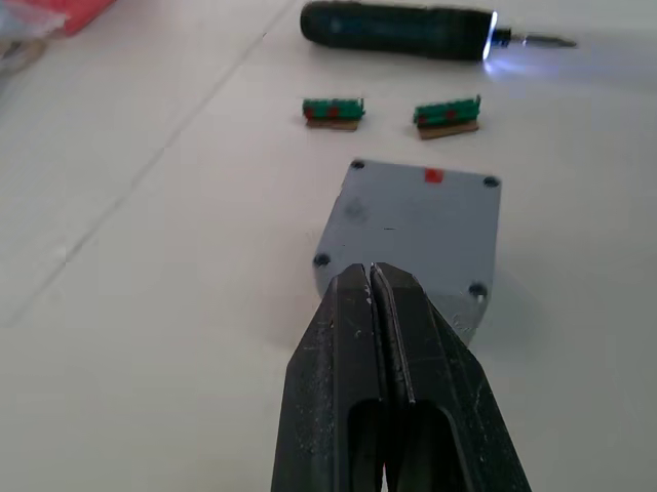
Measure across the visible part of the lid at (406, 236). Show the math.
Real span ≈ 7.4 cm
Endpoints: (331, 211), (494, 265)
Apparent span = √((494 - 331)² + (265 - 211)²) = 172 px
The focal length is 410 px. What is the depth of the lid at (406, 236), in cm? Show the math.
Distance from the camera = focal length × real span / apparent span = 410 × 7.4 / 172 = 17.6 cm
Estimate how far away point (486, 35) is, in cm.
32.3
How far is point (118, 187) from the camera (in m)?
0.307
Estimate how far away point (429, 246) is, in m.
0.171
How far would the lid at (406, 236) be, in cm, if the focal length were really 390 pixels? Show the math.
Distance from the camera = focal length × real span / apparent span = 390 × 7.4 / 172 = 16.8 cm
